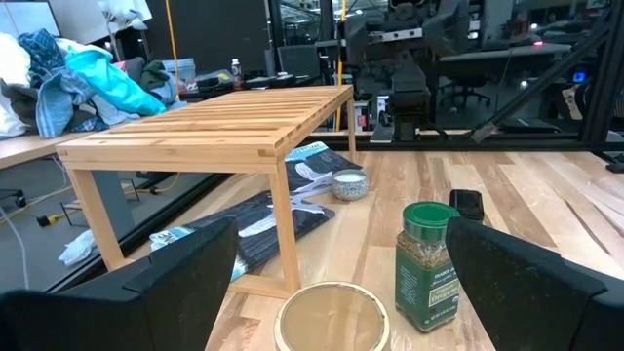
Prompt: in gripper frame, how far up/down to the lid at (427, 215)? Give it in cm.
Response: Move the gripper 5.9 cm down.

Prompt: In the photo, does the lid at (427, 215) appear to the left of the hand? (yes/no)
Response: No.

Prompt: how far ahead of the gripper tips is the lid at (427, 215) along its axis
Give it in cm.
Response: About 13.0 cm along the axis.

